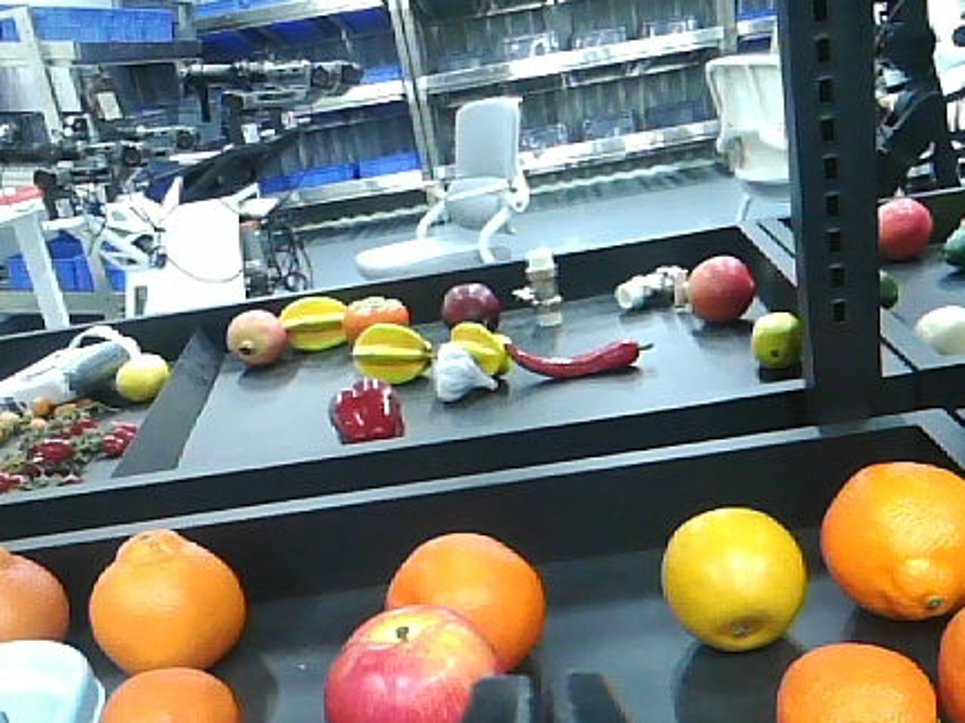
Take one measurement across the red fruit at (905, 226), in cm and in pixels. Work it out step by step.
Physical size ≈ 8.1 cm
Edges: (905, 197), (905, 259)
Apparent size = 259 − 197 = 62 px
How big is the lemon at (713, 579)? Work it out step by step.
Physical size ≈ 8.5 cm
Edges: (662, 579), (807, 579)
Apparent size = 807 − 662 = 145 px
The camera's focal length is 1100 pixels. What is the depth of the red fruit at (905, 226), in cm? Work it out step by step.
Depth = focal length × physical size ÷ apparent size = 1100 × 8.1 ÷ 62 = 143.7 cm
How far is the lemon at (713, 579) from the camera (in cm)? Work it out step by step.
Depth = focal length × physical size ÷ apparent size = 1100 × 8.5 ÷ 145 = 64.5 cm
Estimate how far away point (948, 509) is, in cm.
63.3
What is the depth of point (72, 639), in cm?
81.0
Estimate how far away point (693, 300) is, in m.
1.336
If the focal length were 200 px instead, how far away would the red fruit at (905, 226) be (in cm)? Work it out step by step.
Depth = focal length × physical size ÷ apparent size = 200 × 8.1 ÷ 62 = 26.1 cm
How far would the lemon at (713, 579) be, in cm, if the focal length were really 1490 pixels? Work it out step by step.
Depth = focal length × physical size ÷ apparent size = 1490 × 8.5 ÷ 145 = 87.3 cm
